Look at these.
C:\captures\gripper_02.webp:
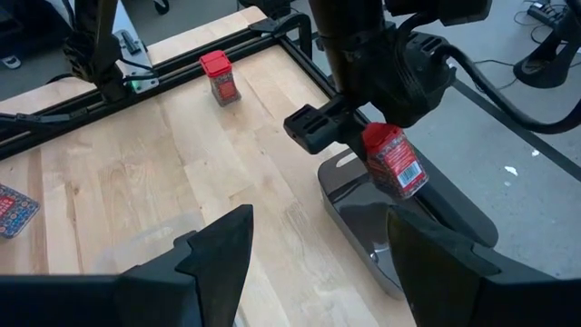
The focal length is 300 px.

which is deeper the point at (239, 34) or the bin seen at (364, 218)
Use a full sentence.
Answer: Measured from the camera, the farther of the point at (239, 34) and the bin seen at (364, 218) is the point at (239, 34).
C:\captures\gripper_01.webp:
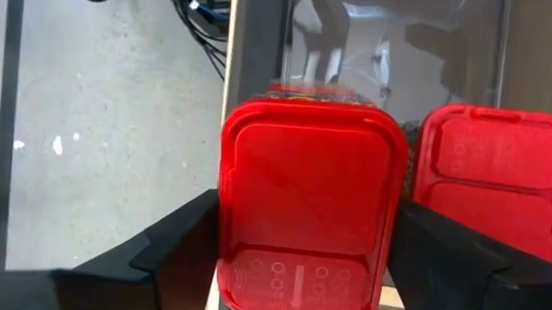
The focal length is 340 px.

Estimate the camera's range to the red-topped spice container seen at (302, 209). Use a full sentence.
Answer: The depth of the red-topped spice container seen at (302, 209) is 8.8 cm.
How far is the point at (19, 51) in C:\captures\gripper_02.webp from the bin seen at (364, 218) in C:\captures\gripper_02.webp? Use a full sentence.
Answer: Between the point at (19, 51) in C:\captures\gripper_02.webp and the bin seen at (364, 218) in C:\captures\gripper_02.webp, the distance is 288.9 cm.
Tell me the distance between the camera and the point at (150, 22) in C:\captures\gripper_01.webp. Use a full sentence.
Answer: The distance from the camera to the point at (150, 22) in C:\captures\gripper_01.webp comes out to 111.5 cm.
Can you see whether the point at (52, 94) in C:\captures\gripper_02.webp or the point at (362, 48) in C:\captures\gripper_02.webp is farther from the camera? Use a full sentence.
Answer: Ranking the point at (52, 94) in C:\captures\gripper_02.webp and the point at (362, 48) in C:\captures\gripper_02.webp by depth, the farther comes out as the point at (52, 94) in C:\captures\gripper_02.webp.
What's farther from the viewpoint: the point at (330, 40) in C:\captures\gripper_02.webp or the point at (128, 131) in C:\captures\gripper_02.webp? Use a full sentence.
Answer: Looking at the point at (330, 40) in C:\captures\gripper_02.webp and the point at (128, 131) in C:\captures\gripper_02.webp, the one further back is the point at (128, 131) in C:\captures\gripper_02.webp.
